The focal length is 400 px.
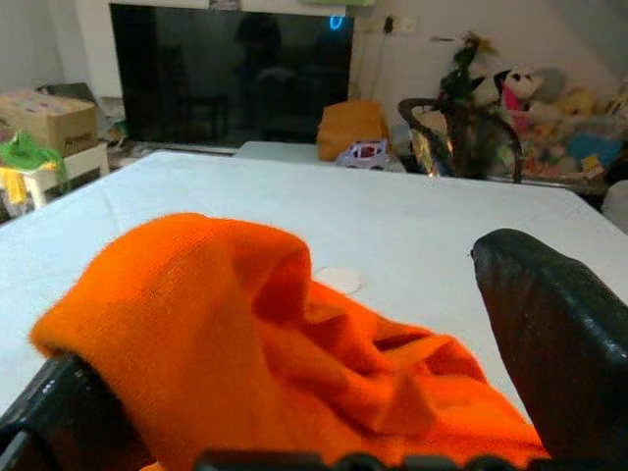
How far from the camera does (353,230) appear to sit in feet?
1.627

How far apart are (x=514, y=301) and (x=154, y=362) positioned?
7.0cm

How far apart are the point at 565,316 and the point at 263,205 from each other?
0.504m

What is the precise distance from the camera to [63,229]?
0.449 meters

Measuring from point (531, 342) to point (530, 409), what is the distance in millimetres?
14

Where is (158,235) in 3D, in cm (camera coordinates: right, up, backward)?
(-2.9, -0.1, -7.5)

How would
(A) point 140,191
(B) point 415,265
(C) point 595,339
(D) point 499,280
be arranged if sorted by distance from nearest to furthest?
(C) point 595,339, (D) point 499,280, (B) point 415,265, (A) point 140,191

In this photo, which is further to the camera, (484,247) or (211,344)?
(484,247)

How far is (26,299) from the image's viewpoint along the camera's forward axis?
1.080ft

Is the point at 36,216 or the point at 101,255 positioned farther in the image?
the point at 36,216

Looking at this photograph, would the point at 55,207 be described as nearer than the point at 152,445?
No

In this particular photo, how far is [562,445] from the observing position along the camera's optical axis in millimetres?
70

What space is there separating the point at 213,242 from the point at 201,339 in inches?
0.74

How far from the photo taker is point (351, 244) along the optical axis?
1.505 ft

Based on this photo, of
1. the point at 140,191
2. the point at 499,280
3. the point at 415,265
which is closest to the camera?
the point at 499,280

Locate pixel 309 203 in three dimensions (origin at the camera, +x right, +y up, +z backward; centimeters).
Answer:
(-0.5, 3.8, -57.3)

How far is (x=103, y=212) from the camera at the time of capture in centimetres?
50.0

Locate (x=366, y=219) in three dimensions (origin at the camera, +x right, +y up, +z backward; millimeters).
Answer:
(71, 14, -532)

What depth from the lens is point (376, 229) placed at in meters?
0.503

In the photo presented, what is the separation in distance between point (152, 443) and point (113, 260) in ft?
0.103

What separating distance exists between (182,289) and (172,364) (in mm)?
12

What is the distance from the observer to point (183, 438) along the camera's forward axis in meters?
0.067

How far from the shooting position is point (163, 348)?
0.215ft
